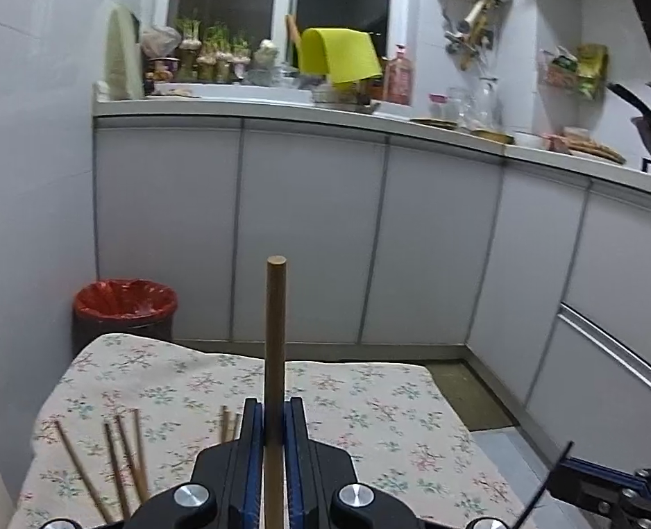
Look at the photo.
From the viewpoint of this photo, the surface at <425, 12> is 158 cm away.
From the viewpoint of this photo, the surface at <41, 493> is 34 cm away.
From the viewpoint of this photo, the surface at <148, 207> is 107 cm away.
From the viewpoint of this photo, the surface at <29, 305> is 66 cm away.
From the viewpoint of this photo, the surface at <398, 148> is 117 cm away.
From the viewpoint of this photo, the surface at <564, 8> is 136 cm away.
